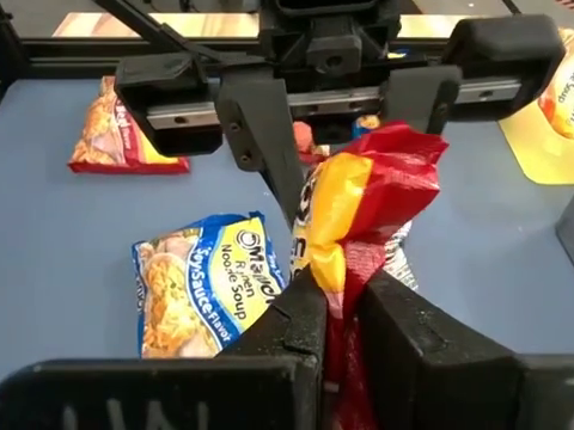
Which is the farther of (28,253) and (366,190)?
(28,253)

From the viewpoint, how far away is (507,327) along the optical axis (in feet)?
0.97

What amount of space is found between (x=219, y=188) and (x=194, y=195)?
0.03 m

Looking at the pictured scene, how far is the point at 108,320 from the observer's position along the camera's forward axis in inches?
12.10

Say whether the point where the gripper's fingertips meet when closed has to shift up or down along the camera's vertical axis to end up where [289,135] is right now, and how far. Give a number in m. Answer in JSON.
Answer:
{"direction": "up", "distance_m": 0.049}

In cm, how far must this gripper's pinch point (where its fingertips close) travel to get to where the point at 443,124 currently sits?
9.7

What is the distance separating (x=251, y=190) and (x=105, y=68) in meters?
0.28

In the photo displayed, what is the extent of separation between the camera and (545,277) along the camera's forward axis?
0.32 meters

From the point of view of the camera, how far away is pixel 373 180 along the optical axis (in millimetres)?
90

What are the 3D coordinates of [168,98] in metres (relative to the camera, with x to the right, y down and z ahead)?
(-0.054, -0.053, 0.180)

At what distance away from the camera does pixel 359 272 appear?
0.09 meters

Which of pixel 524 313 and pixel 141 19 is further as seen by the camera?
pixel 141 19

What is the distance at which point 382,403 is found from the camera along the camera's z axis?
7.9cm

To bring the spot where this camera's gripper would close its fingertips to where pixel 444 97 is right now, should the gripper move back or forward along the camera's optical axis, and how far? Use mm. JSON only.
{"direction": "forward", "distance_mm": 47}

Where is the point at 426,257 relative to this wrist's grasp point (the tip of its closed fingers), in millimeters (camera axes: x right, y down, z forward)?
(106, 20, 230)

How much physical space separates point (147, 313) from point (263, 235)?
10.8 cm

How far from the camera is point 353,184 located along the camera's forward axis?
0.09 metres

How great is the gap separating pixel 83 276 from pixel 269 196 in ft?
0.57

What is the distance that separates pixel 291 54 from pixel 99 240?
26.9 cm

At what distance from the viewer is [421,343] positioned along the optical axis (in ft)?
0.20

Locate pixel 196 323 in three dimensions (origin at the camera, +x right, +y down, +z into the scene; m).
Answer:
(-0.062, 0.075, 0.276)

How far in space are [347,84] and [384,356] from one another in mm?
130

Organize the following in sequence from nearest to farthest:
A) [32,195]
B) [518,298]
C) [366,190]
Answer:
[366,190]
[518,298]
[32,195]

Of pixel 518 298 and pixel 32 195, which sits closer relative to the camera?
pixel 518 298

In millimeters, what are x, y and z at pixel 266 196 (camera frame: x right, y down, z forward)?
(-20, -18, 385)

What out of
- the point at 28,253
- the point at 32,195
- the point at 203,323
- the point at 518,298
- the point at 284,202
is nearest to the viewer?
the point at 284,202

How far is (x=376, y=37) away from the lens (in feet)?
0.55
